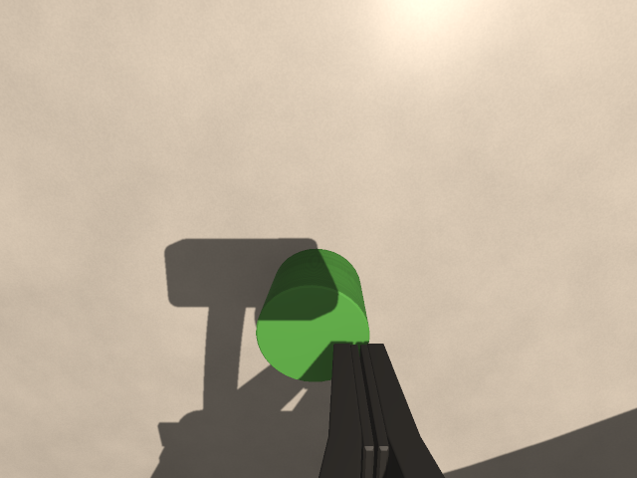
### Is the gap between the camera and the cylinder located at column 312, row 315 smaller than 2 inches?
no

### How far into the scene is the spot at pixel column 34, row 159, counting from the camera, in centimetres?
around 11.4 centimetres

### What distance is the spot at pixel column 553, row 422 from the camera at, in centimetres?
around 14.3 centimetres

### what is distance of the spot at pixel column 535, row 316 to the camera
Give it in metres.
around 0.126 metres

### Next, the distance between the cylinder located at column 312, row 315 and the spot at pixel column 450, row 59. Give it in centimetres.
around 9.1 centimetres

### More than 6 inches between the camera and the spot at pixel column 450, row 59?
no

